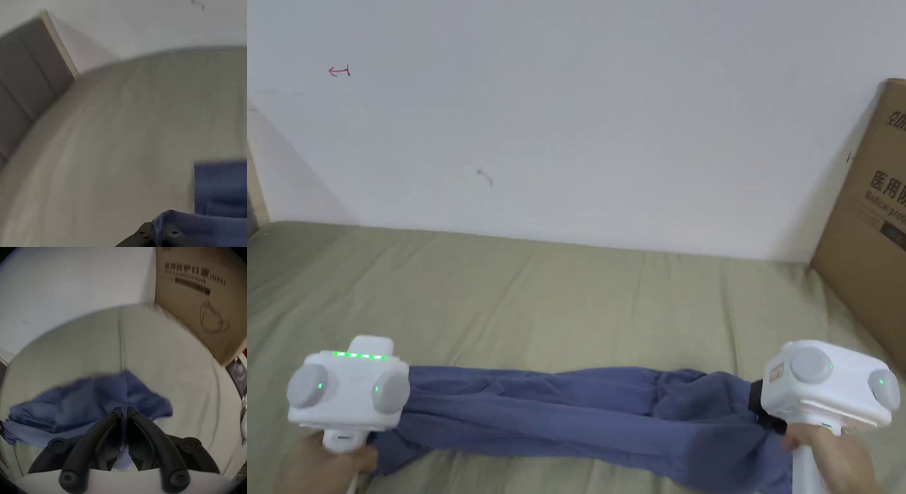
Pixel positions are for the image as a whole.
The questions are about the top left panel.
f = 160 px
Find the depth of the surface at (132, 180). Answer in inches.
6.9 inches

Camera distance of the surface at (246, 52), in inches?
12.5 inches

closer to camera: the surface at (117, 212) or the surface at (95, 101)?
The surface at (117, 212)

